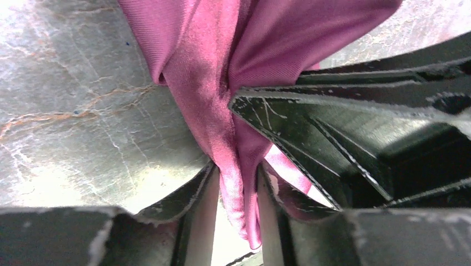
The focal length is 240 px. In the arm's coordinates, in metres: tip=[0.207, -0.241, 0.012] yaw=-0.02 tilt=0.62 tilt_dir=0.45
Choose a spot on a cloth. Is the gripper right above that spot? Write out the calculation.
Cloth: at (220, 45)
Spot straight below the gripper: (236, 163)
Offset right in the picture ~ -0.007 m
Offset up in the picture ~ 0.074 m
Picture right, in the arm's axes = (cos(yaw), sin(yaw)) = (cos(-0.02), sin(-0.02)) = (1.000, -0.020)
Picture up, in the arm's axes = (-sin(yaw), cos(yaw)) = (0.020, 1.000)
Move = offset right * picture right + offset up * picture up = -0.007 * (1.000, -0.020) + 0.074 * (0.020, 1.000) = (-0.006, 0.074) m
New position = tip + move = (0.207, -0.241) + (-0.006, 0.074) = (0.201, -0.167) m
Length of the move = sqrt((-0.006)**2 + 0.074**2) = 0.074 m
Lined up (within 0.02 m)? 0.074 >= 0.02, so no
